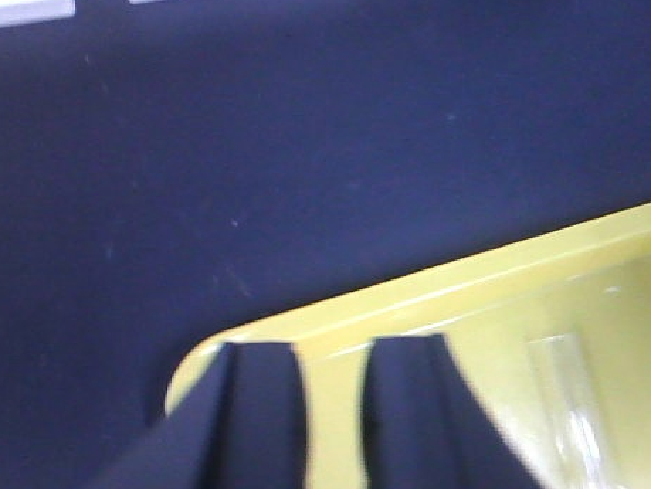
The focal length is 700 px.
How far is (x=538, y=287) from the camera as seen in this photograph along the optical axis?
374 mm

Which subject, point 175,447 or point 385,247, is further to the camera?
point 385,247

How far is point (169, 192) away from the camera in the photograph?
37.2 centimetres

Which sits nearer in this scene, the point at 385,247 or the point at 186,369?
the point at 186,369

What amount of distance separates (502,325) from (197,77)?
0.214 meters

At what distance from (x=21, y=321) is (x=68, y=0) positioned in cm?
17.3

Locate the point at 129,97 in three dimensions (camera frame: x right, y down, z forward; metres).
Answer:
(-0.107, -0.081, 0.383)

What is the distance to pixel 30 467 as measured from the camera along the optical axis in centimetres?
33.6

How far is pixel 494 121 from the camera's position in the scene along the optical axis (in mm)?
399

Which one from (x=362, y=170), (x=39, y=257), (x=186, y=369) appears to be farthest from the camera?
(x=362, y=170)

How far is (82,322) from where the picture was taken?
35.3 centimetres

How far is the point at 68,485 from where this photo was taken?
33.6 centimetres

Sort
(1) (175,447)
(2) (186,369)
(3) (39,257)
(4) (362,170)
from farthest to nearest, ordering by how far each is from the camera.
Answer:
(4) (362,170) → (3) (39,257) → (2) (186,369) → (1) (175,447)

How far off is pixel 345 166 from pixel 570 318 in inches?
5.70

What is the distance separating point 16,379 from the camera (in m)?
0.344

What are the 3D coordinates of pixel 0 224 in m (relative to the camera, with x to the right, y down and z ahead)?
(-0.165, -0.010, 0.360)

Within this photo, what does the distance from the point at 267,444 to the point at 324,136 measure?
0.311 metres

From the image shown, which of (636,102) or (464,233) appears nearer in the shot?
(464,233)

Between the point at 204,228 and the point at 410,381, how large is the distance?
0.935 ft

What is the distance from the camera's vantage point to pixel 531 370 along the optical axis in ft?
1.197

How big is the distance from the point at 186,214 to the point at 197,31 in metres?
0.109

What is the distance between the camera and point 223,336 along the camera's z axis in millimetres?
336

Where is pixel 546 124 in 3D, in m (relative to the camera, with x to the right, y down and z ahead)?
(0.128, -0.070, 0.401)
